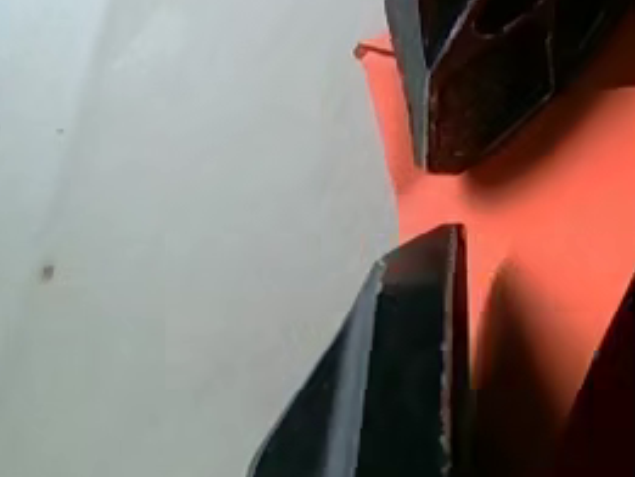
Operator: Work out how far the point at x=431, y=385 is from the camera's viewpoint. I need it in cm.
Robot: 6.8 cm.
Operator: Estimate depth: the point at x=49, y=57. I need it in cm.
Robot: 20.3 cm.
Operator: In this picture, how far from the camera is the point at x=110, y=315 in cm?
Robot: 16.4 cm.
